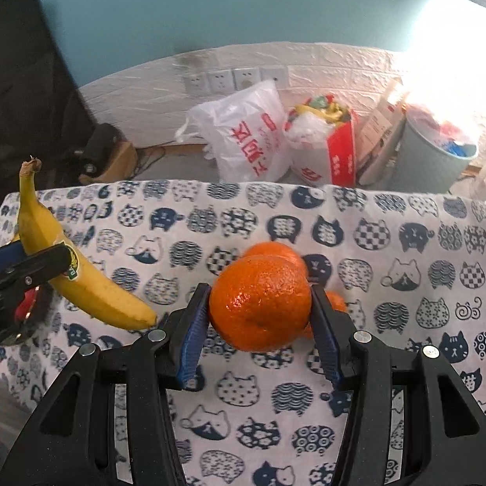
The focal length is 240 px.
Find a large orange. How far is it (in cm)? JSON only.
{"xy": [259, 302], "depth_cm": 8.9}
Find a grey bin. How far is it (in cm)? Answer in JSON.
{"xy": [425, 168], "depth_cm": 52.9}
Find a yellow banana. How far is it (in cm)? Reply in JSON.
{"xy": [83, 285], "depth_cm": 13.4}
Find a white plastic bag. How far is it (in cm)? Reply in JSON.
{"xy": [242, 126], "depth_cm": 63.1}
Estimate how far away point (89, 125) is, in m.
0.795
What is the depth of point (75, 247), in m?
0.135
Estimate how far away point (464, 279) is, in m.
0.208
